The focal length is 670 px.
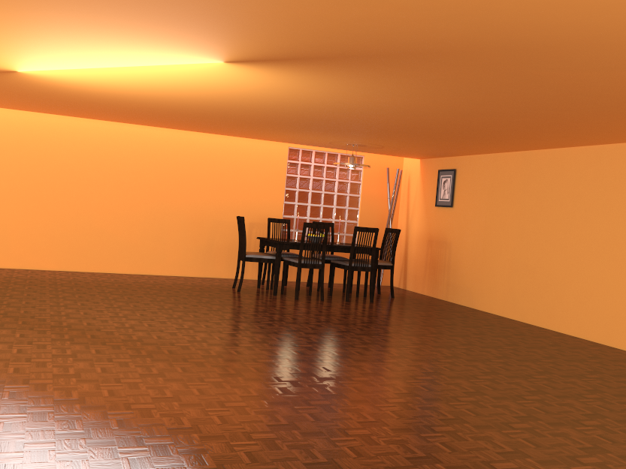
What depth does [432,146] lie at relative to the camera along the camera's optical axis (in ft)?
23.3

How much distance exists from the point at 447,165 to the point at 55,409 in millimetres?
6181

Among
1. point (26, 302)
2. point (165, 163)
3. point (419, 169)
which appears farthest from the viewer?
point (419, 169)

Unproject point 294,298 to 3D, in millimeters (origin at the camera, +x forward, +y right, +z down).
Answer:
(6861, -187, 655)

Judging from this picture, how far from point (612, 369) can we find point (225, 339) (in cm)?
267

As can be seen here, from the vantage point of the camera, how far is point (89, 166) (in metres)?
7.55

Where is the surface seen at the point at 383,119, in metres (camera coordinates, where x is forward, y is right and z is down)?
(5.45, 0.58, -0.94)

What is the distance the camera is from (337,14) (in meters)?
2.68

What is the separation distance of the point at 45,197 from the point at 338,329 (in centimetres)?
399

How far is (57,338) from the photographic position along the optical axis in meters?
4.08

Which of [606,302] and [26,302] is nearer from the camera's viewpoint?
[26,302]

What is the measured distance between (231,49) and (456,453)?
220cm

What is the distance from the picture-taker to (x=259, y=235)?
8.37m

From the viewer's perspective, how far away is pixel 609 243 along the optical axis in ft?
18.9

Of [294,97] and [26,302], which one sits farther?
[26,302]

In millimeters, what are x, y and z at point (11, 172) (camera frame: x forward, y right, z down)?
(7242, -3329, -689)

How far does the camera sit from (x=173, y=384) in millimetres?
3295

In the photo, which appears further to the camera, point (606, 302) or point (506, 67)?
point (606, 302)

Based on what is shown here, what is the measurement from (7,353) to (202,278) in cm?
439

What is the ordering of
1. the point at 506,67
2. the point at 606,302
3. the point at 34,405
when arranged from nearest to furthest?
the point at 34,405 → the point at 506,67 → the point at 606,302

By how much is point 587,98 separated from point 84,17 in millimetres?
2835

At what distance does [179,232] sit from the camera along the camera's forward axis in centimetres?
799

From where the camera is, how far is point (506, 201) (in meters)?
7.05
